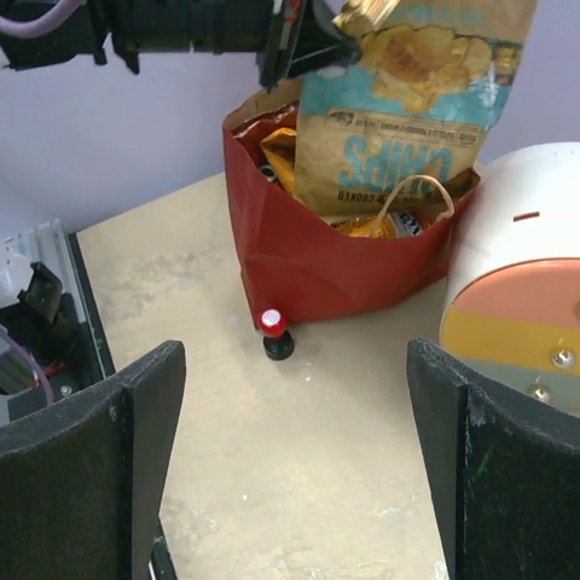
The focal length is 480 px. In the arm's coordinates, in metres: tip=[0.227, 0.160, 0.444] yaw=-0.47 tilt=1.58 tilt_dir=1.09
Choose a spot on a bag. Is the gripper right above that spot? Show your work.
Bag: at (413, 109)
Spot straight below the gripper: (352, 578)
Error right in the image ≈ 0.099 m
Error up in the image ≈ 0.350 m
Image right, in the arm's axes = (cos(yaw), sin(yaw)) = (cos(-0.47), sin(-0.47)) = (0.892, -0.453)
Image up, in the arm's axes = (-sin(yaw), cos(yaw)) = (0.453, 0.892)
Move = error right × image right + error up × image up = 0.099 × (0.892, -0.453) + 0.350 × (0.453, 0.892) = (0.247, 0.267) m
Target = tip + move = (0.227, 0.160) + (0.247, 0.267) = (0.474, 0.427) m
Length of the move = √(0.247² + 0.267²) = 0.364 m
Lined up (within 0.02 m)? 0.364 ≥ 0.02, so no
